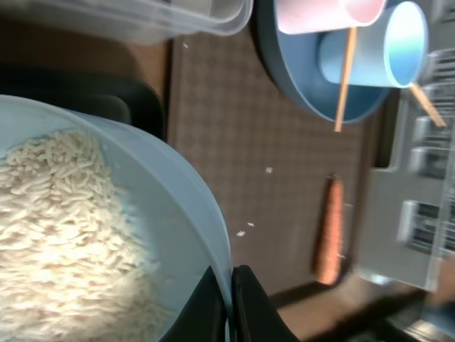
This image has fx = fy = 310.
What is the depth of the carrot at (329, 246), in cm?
38.2
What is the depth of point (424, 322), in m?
0.62
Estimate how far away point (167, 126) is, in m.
0.25
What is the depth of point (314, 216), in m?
0.38
